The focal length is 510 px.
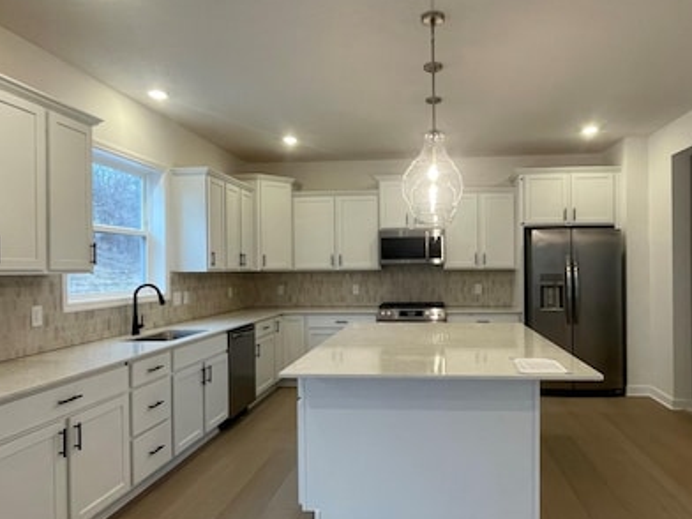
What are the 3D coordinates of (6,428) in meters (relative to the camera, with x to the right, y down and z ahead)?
(-1.33, 0.67, 2.15)

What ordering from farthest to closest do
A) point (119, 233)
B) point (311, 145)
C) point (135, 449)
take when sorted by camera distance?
point (311, 145) → point (119, 233) → point (135, 449)

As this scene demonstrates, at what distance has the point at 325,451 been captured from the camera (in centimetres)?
264

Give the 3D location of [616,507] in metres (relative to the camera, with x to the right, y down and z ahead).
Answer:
(1.50, 1.37, 2.67)

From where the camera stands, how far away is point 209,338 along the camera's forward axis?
401cm

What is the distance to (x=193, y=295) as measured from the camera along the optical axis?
196 inches

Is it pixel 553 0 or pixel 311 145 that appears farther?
pixel 311 145

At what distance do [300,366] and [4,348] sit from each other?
1.64 m

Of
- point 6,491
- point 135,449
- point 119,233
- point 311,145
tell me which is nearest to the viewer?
point 6,491

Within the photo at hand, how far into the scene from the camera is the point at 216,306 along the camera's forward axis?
5443 mm

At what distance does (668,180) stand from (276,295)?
14.3 feet

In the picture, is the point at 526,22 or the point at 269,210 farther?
the point at 269,210

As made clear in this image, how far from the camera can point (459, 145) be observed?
17.7 feet

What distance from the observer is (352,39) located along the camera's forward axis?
2958 mm

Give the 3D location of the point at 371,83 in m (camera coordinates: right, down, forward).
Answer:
(0.19, -1.23, 3.63)

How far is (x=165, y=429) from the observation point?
11.0 feet

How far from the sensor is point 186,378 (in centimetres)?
366

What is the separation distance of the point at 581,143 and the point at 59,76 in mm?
4639

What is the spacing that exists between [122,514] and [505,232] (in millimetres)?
4305

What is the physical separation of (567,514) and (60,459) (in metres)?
2.53

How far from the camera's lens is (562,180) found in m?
5.17

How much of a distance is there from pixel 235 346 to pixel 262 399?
100 cm

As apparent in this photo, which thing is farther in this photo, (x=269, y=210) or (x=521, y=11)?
(x=269, y=210)
